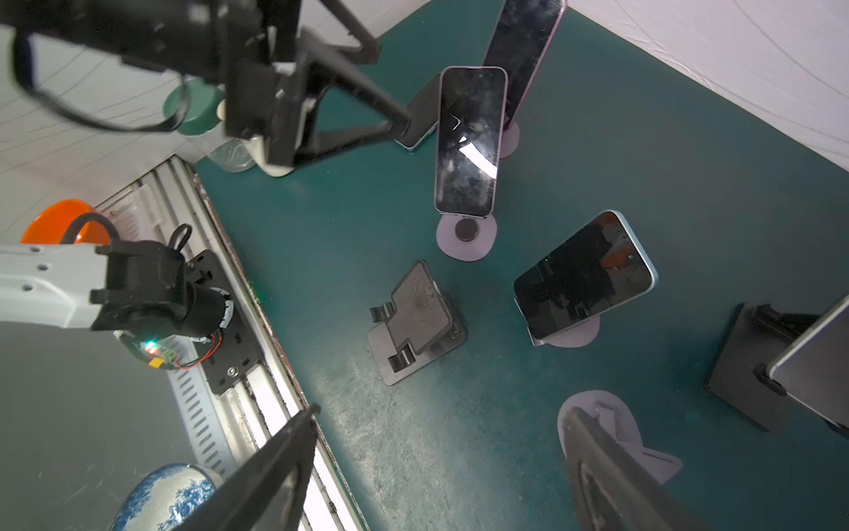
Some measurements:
If the photo were rotated a quarter turn counterclockwise, would the blue-edged phone end up nearer the top or bottom?
Answer: top
Is the blue-edged phone closer to the image's left edge than to its right edge?
Answer: no
